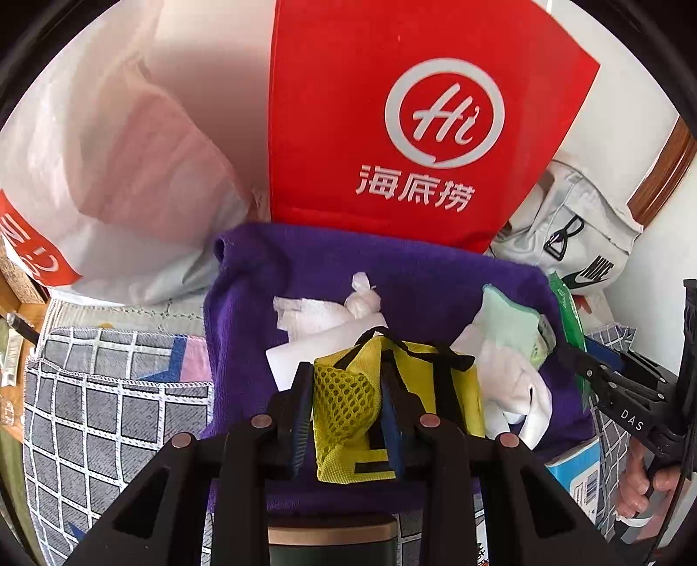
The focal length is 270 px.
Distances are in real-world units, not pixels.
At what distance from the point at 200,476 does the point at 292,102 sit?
185 millimetres

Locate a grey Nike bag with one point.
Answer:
(580, 244)

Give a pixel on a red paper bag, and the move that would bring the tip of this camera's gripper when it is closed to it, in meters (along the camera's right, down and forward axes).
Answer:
[414,109], offset (0.044, -0.155, 0.000)

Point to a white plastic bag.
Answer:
[109, 153]

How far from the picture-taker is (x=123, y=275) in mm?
133

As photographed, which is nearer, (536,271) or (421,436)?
(421,436)

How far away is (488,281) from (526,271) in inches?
2.46

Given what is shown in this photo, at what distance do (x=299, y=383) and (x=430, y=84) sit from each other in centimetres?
17.5

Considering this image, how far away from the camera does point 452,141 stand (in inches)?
5.86

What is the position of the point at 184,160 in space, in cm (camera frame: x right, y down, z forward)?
(-9.8, -8.7, 12.6)

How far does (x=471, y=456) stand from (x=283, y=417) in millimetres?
60

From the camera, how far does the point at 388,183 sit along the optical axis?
18.3 cm

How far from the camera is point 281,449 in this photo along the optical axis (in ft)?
0.223

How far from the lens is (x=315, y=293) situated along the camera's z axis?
220 mm

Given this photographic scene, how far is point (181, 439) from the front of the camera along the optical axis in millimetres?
62

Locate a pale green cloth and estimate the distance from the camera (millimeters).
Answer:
(508, 322), 211 millimeters

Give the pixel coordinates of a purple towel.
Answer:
[305,279]

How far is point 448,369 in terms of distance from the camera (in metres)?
0.135

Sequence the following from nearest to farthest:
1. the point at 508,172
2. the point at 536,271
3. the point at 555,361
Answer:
the point at 508,172, the point at 555,361, the point at 536,271

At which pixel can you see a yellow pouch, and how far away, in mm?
(349, 405), 99 mm

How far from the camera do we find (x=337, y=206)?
8.05 inches

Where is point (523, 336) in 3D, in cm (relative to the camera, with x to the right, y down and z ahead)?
(16.4, 3.1, 20.4)

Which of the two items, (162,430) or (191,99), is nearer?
(162,430)
